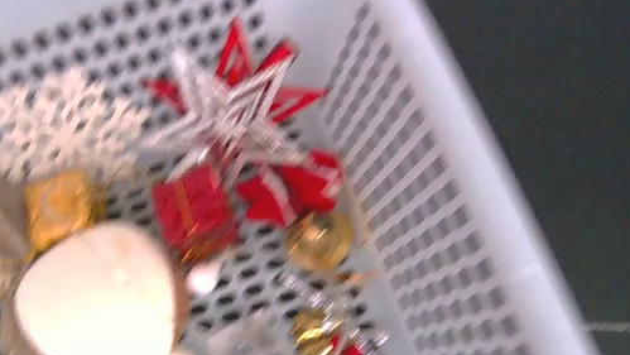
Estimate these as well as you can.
Operator: Which way should the wrist camera pan, left or right, to bring the white perforated basket near (462,244) to the middle of the image?
Robot: Right
Operator: If you sort the cream snowflake near (65,124) and the gold bauble near (320,240) by x ascending, which is at index 0, the gold bauble near (320,240) or the cream snowflake near (65,124)?
Robot: The cream snowflake
Operator: If the red-and-silver star near (235,105) were pushed toward the right edge of the photo, would it get horizontally farther from the cream snowflake near (65,124)?
Robot: Yes
Operator: When the white perforated basket near (462,244) is dragged toward the photo's centre, which side of it trails, right or left?
Robot: Right
Operator: If you stood behind the lens, would the pale rounded ornament near (102,301) be on your right compared to the gold bauble near (320,240)?
Robot: No
